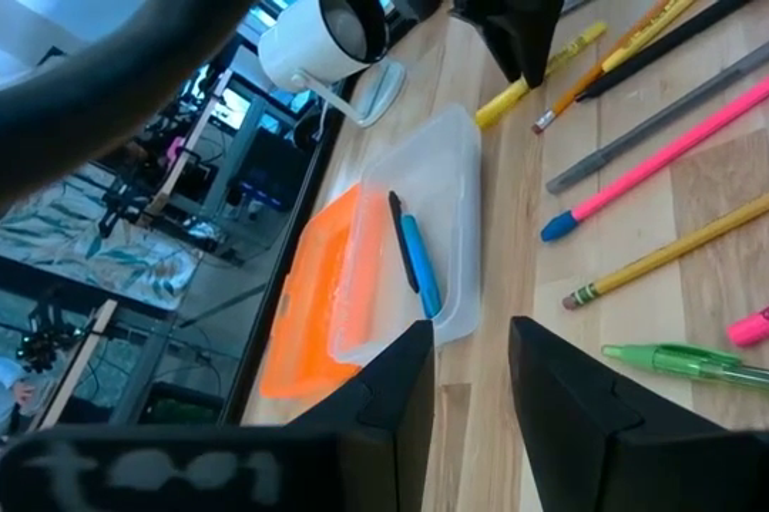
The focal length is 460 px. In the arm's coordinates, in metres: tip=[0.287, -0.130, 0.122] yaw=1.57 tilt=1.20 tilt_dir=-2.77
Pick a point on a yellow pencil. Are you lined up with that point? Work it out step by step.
Yellow pencil: pixel (717, 229)
Spot straight below the gripper: (693, 467)
Error right in the image ≈ 0.048 m
Error up in the image ≈ 0.095 m
Image right, in the arm's axes = (cos(yaw), sin(yaw)) = (cos(1.57), sin(1.57)) = (0.001, 1.000)
Image up, in the arm's axes = (-sin(yaw), cos(yaw)) = (-1.000, 0.001)
Move = error right × image right + error up × image up = 0.048 × (0.001, 1.000) + 0.095 × (-1.000, 0.001) = (-0.095, 0.048) m
New position = tip + move = (0.287, -0.130) + (-0.095, 0.048) = (0.192, -0.082) m
Length of the move = √((-0.095)² + 0.048²) = 0.106 m
Lined up (within 0.02 m)? 0.106 ≥ 0.02, so no
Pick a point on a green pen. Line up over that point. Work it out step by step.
Green pen: pixel (688, 361)
Spot straight below the gripper: (693, 467)
Error right in the image ≈ 0.015 m
Error up in the image ≈ 0.038 m
Image right, in the arm's axes = (cos(yaw), sin(yaw)) = (cos(1.57), sin(1.57)) = (0.001, 1.000)
Image up, in the arm's axes = (-sin(yaw), cos(yaw)) = (-1.000, 0.001)
Move = error right × image right + error up × image up = 0.015 × (0.001, 1.000) + 0.038 × (-1.000, 0.001) = (-0.038, 0.015) m
New position = tip + move = (0.287, -0.130) + (-0.038, 0.015) = (0.249, -0.115) m
Length of the move = √((-0.038)² + 0.015²) = 0.041 m
Lined up before moving (within 0.02 m)? 0.041 ≥ 0.02, so no
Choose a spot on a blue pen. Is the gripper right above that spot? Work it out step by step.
Blue pen: pixel (419, 255)
Spot straight below the gripper: (693, 467)
Error right in the image ≈ -0.146 m
Error up in the image ≈ 0.190 m
Image right, in the arm's axes = (cos(yaw), sin(yaw)) = (cos(1.57), sin(1.57)) = (0.001, 1.000)
Image up, in the arm's axes = (-sin(yaw), cos(yaw)) = (-1.000, 0.001)
Move = error right × image right + error up × image up = -0.146 × (0.001, 1.000) + 0.190 × (-1.000, 0.001) = (-0.190, -0.146) m
New position = tip + move = (0.287, -0.130) + (-0.190, -0.146) = (0.097, -0.276) m
Length of the move = √((-0.190)² + (-0.146)²) = 0.240 m
Lined up (within 0.02 m)? 0.240 ≥ 0.02, so no
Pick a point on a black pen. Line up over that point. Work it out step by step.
Black pen: pixel (393, 196)
Spot straight below the gripper: (693, 467)
Error right in the image ≈ -0.184 m
Error up in the image ≈ 0.290 m
Image right, in the arm's axes = (cos(yaw), sin(yaw)) = (cos(1.57), sin(1.57)) = (0.001, 1.000)
Image up, in the arm's axes = (-sin(yaw), cos(yaw)) = (-1.000, 0.001)
Move = error right × image right + error up × image up = -0.184 × (0.001, 1.000) + 0.290 × (-1.000, 0.001) = (-0.290, -0.184) m
New position = tip + move = (0.287, -0.130) + (-0.290, -0.184) = (-0.003, -0.314) m
Length of the move = √((-0.290)² + (-0.184)²) = 0.343 m
Lined up before moving (within 0.02 m)? 0.343 ≥ 0.02, so no
